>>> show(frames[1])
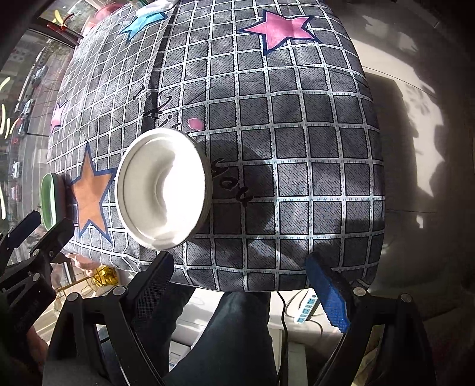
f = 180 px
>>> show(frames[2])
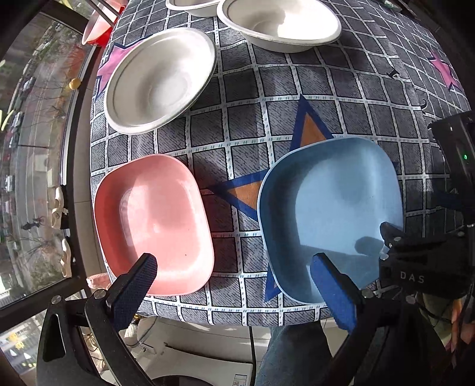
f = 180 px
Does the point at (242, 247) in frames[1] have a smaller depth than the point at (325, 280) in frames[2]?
Nope
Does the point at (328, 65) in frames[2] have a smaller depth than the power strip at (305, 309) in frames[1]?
Yep
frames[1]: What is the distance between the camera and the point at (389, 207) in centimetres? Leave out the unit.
60.4
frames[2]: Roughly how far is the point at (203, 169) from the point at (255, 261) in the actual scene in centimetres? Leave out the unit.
11.7
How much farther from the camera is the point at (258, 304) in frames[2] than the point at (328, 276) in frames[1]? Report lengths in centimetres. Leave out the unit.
11.3
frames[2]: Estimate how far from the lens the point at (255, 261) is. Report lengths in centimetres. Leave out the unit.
19.6
